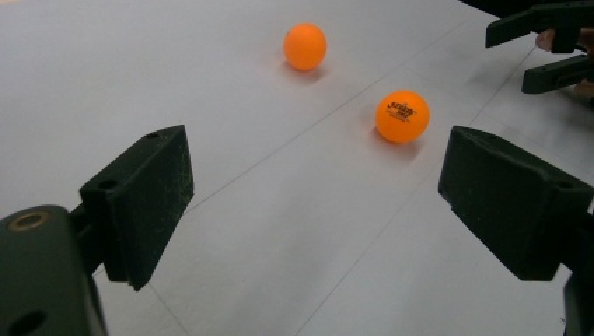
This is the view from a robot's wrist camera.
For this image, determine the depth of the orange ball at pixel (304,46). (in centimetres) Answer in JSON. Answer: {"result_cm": 26.4}
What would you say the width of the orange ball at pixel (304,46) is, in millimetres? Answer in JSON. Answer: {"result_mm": 39}
